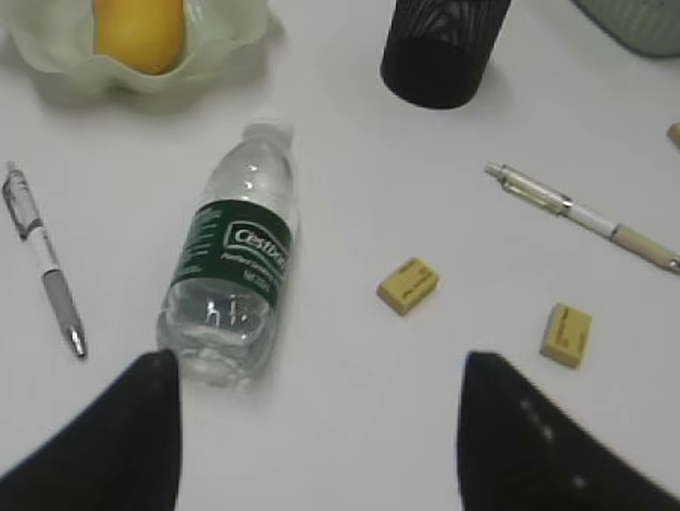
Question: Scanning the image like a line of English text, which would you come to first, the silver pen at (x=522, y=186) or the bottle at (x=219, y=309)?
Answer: the bottle

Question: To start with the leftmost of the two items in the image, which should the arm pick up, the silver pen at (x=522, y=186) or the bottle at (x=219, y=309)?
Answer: the bottle

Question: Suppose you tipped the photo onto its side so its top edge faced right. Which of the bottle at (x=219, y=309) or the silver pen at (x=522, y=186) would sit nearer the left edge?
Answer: the bottle

